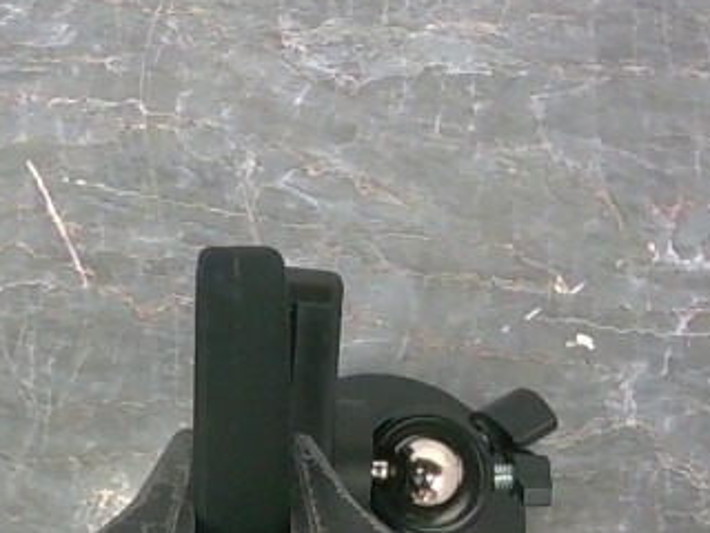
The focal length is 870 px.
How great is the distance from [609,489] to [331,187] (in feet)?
0.55

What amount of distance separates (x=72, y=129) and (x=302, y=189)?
0.11m

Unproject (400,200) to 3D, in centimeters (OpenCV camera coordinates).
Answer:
(1.9, -2.8, 38.5)

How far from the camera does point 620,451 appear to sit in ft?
1.15

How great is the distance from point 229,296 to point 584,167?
0.31 metres

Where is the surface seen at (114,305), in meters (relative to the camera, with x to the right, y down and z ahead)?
(-0.104, 0.017, 0.365)

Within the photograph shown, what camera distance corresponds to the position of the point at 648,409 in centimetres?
35.6

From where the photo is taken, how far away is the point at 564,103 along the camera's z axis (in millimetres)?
403

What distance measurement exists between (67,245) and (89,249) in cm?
1.0

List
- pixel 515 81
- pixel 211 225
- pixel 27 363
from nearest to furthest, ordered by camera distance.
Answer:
pixel 27 363 < pixel 211 225 < pixel 515 81

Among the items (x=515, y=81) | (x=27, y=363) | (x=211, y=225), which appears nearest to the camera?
(x=27, y=363)

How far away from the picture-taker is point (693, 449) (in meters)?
0.35

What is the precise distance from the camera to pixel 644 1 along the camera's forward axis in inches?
16.62

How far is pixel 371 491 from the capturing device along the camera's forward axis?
0.31 metres

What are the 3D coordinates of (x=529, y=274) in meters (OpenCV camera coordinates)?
(0.072, 0.004, 0.374)

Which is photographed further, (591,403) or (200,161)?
(200,161)

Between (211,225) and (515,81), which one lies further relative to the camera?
(515,81)

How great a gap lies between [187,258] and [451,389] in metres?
0.12

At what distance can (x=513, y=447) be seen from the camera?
33.5 cm

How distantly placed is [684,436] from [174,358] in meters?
0.21

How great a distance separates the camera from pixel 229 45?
1.347 feet

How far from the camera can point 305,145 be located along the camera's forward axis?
39.3 centimetres

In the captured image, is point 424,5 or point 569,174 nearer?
point 569,174
